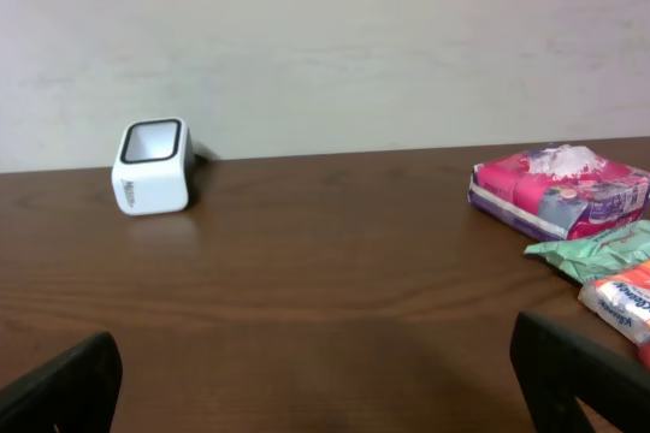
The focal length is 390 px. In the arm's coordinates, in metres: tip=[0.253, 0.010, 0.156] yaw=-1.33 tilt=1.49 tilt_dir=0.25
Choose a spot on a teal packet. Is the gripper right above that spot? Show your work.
Teal packet: pixel (608, 245)
Spot straight below the gripper: below the image
Error right in the image ≈ 0.246 m
Error up in the image ≈ 0.206 m
Image right, in the arm's axes = (cos(yaw), sin(yaw)) = (cos(-1.33), sin(-1.33)) = (0.238, -0.971)
Image up, in the arm's axes = (-sin(yaw), cos(yaw)) = (0.971, 0.238)
Move = error right * image right + error up * image up = 0.246 * (0.238, -0.971) + 0.206 * (0.971, 0.238) = (0.259, -0.190) m
Goal = tip + move = (0.253, 0.010) + (0.259, -0.190) = (0.512, -0.180) m
Distance to move = sqrt(0.259^2 + (-0.190)^2) = 0.321 m
Lined up (within 0.02 m)? 0.321 >= 0.02, so no
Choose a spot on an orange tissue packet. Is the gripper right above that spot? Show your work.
Orange tissue packet: pixel (644, 295)
Spot straight below the gripper: below the image
Error right in the image ≈ 0.237 m
Error up in the image ≈ 0.152 m
Image right, in the arm's axes = (cos(yaw), sin(yaw)) = (cos(-1.33), sin(-1.33)) = (0.238, -0.971)
Image up, in the arm's axes = (-sin(yaw), cos(yaw)) = (0.971, 0.238)
Move = error right * image right + error up * image up = 0.237 * (0.238, -0.971) + 0.152 * (0.971, 0.238) = (0.204, -0.194) m
Goal = tip + move = (0.253, 0.010) + (0.204, -0.194) = (0.457, -0.184) m
Distance to move = sqrt(0.204^2 + (-0.194)^2) = 0.282 m
Lined up (within 0.02 m)? 0.282 >= 0.02, so no
